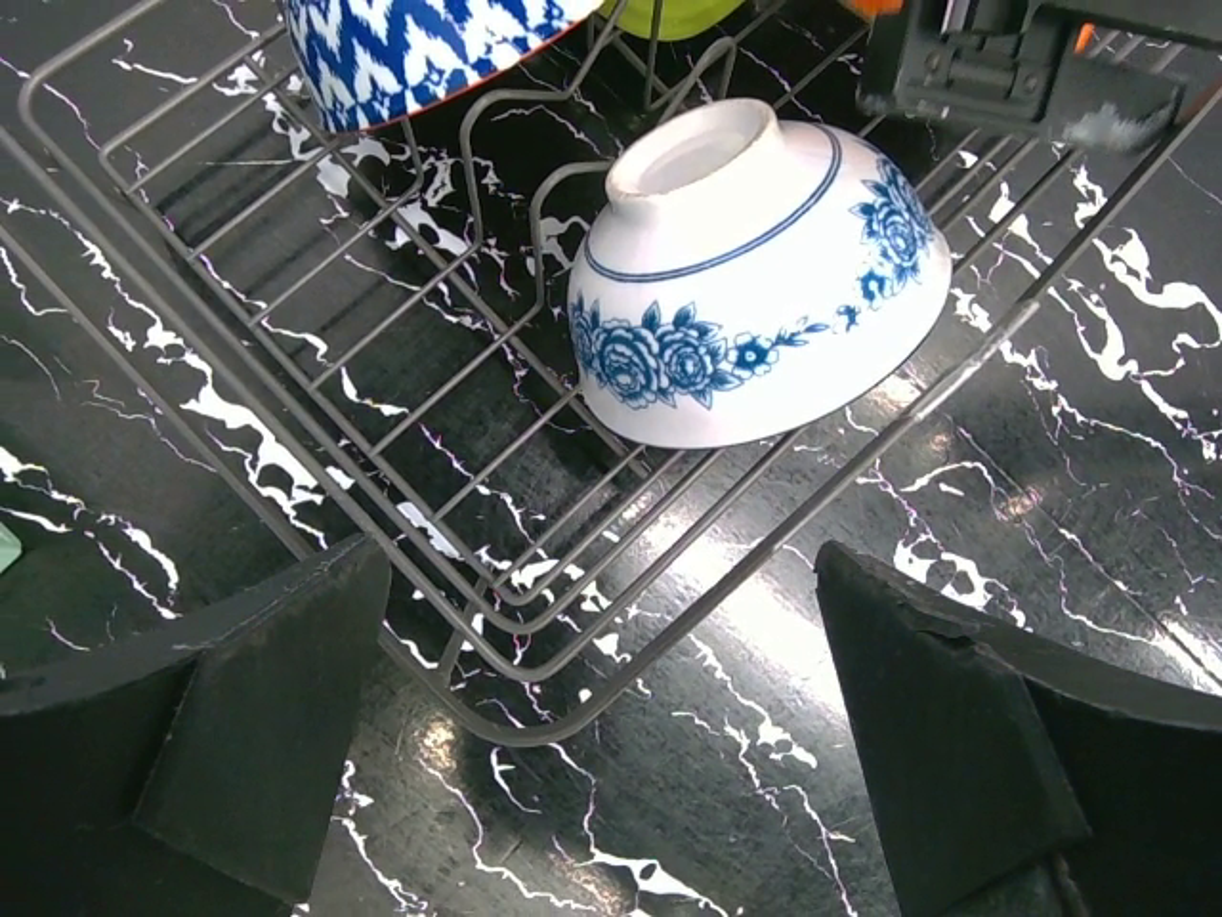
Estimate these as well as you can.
Does a 20 centimetres opening suffice to grasp the white bowl at (760, 272) across its width? Reply YES or NO.
Answer: YES.
